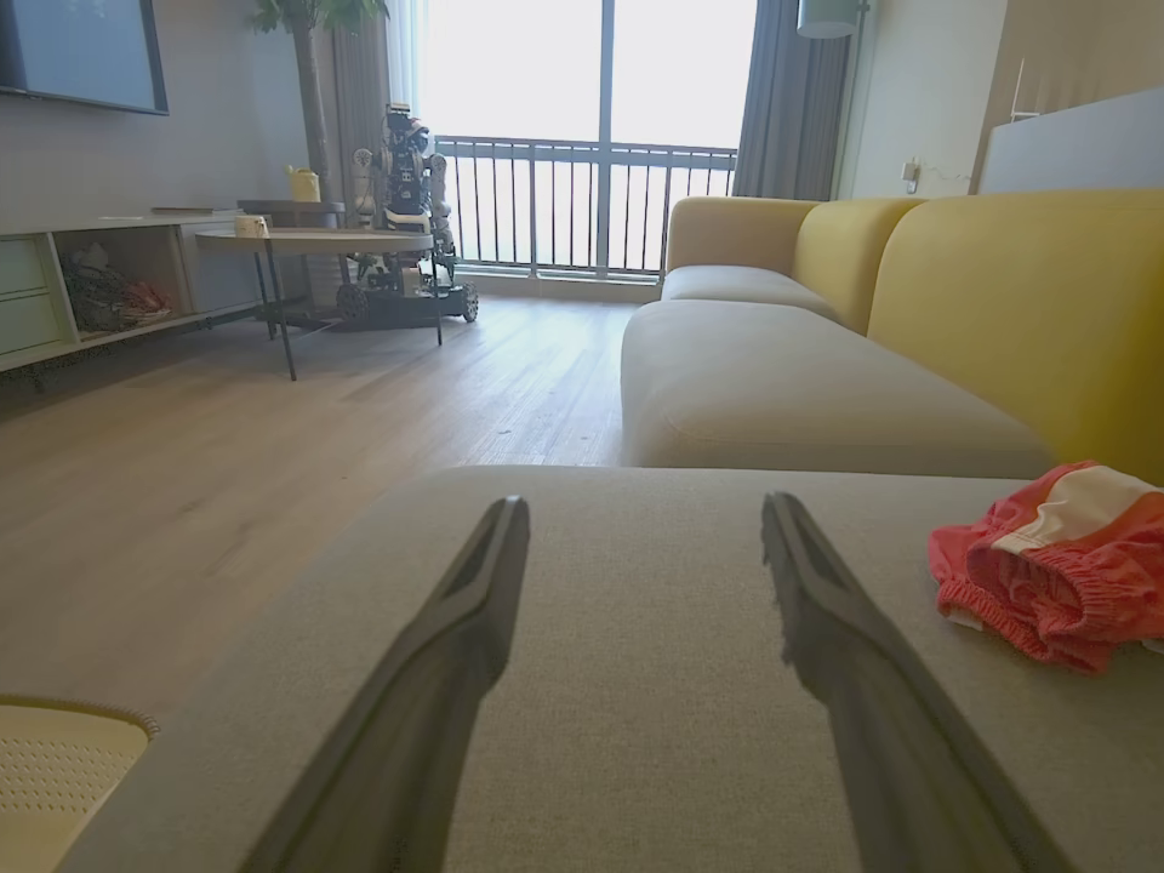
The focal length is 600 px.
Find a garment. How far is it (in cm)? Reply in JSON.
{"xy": [1085, 571], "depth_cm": 29.6}
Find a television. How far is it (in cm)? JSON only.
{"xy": [67, 50], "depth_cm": 186.9}
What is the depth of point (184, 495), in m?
1.289
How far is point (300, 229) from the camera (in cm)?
249.7
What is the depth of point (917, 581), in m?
0.390
